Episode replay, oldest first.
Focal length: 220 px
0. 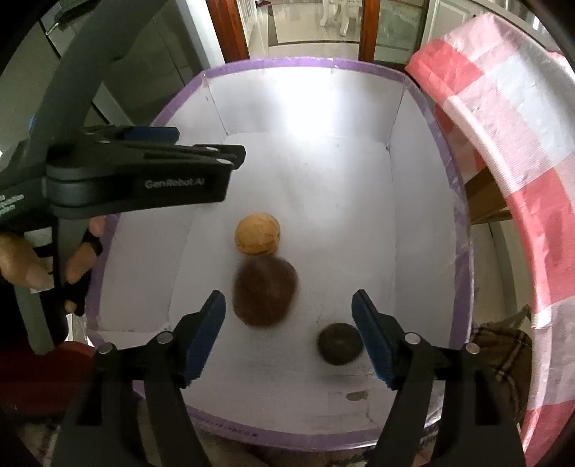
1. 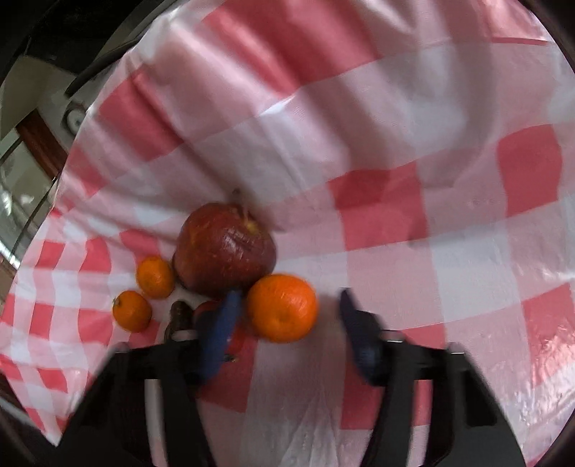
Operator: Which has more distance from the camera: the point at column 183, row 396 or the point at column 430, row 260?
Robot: the point at column 430, row 260
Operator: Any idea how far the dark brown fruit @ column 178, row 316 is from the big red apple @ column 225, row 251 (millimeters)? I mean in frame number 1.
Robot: around 62 millimeters
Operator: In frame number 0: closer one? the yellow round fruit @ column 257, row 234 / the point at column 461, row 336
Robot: the point at column 461, row 336
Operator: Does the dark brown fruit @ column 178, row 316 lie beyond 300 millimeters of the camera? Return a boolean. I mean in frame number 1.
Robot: false
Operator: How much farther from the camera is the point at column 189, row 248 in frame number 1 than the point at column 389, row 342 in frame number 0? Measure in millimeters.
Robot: 43 millimeters
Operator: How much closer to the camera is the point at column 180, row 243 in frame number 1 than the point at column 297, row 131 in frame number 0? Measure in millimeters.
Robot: 160 millimeters
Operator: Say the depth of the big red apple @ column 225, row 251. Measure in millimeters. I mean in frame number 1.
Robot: around 113 millimeters
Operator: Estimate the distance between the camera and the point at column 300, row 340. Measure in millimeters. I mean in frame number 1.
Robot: around 122 millimeters
